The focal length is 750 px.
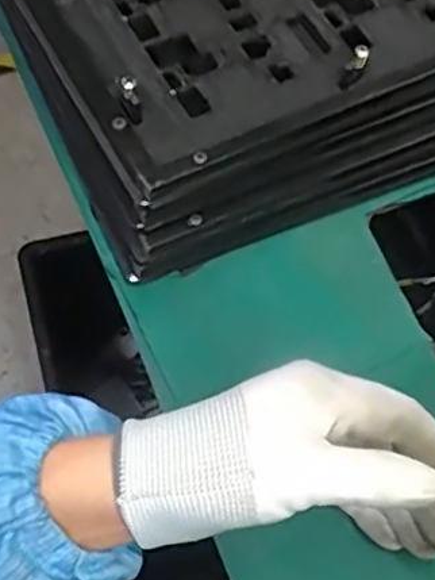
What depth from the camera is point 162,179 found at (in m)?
0.358

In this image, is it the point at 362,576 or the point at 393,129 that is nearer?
the point at 362,576

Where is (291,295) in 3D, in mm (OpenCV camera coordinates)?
(42, 4, 428)

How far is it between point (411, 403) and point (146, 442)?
0.114 m

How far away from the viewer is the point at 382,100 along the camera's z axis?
1.312 feet

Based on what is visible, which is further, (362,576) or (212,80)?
(212,80)

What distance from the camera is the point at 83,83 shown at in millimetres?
399

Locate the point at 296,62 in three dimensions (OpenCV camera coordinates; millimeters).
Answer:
(43, -122, 414)

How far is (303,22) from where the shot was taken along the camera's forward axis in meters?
0.429

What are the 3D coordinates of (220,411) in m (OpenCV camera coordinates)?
(0.002, 0.050, 0.303)

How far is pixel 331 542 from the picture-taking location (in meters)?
0.353

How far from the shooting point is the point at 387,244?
2.545 feet

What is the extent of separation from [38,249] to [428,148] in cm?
54.1

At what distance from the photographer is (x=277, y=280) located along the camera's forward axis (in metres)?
0.430

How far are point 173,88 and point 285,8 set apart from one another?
8.7 centimetres

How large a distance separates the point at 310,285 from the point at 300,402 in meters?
0.132

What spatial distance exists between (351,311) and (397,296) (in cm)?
2.7

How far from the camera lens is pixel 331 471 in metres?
0.294

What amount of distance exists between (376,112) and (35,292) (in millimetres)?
562

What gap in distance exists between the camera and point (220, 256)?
42.9 centimetres
